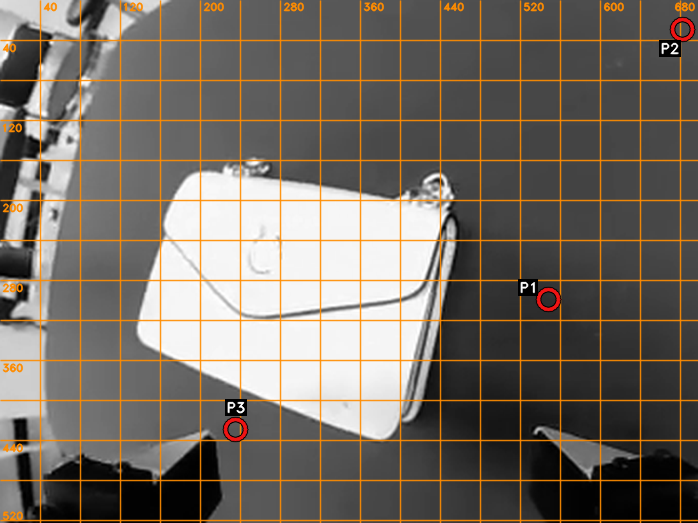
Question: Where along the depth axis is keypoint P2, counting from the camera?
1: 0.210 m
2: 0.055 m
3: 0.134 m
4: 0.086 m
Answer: 1

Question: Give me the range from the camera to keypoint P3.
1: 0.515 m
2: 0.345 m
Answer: 2

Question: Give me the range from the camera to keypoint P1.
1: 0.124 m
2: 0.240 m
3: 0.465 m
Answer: 2

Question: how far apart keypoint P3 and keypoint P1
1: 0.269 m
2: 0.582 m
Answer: 1

